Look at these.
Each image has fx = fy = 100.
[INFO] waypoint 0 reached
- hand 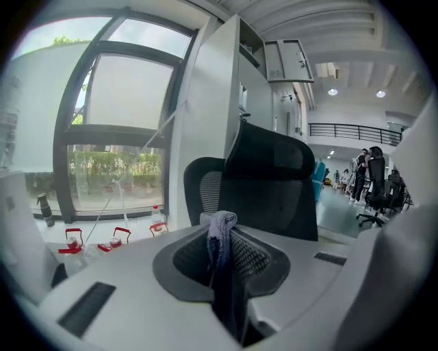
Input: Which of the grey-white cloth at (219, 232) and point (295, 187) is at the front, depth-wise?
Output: The grey-white cloth at (219, 232).
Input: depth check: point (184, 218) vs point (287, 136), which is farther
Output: Point (184, 218).
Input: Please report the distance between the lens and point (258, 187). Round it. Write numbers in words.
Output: Thirty-two centimetres.
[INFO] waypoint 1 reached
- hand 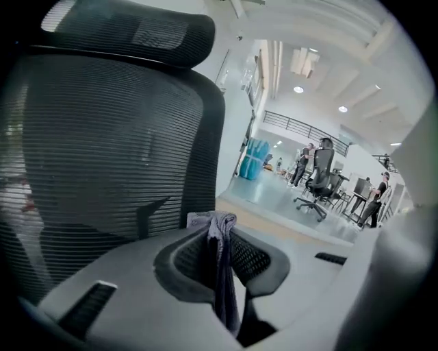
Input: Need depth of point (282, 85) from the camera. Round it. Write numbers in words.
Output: Four hundred fifty-nine centimetres.
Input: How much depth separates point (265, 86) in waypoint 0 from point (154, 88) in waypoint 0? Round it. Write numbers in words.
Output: Thirty-one centimetres.
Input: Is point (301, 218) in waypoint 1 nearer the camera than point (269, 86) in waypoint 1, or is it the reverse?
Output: Point (301, 218) in waypoint 1.
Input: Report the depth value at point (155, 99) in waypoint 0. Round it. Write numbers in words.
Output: Seventy-eight centimetres.
